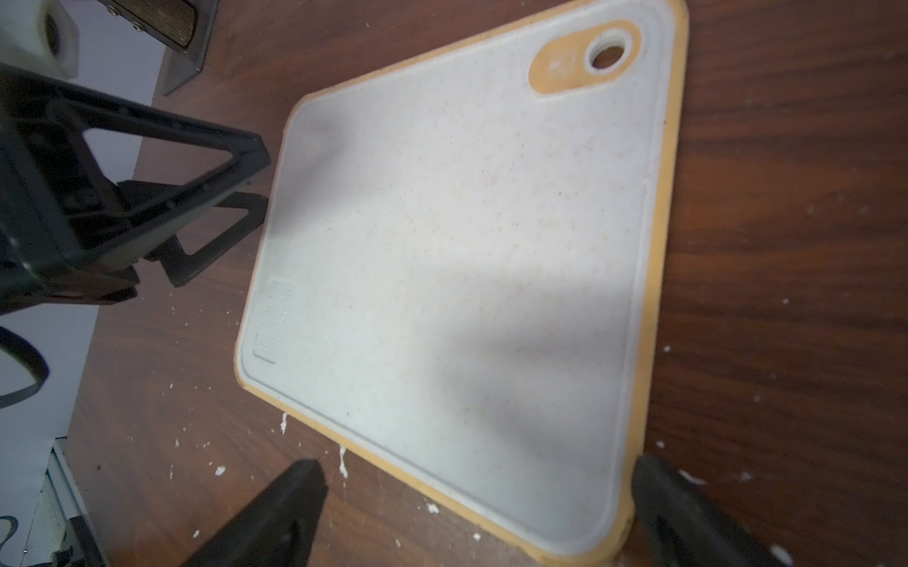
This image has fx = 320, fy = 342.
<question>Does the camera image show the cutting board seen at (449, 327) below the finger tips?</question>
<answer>No.</answer>
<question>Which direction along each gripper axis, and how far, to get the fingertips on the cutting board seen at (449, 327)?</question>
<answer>7 millimeters left, 9 millimeters up, 55 millimeters forward.</answer>
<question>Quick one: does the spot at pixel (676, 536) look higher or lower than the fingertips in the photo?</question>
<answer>Lower.</answer>
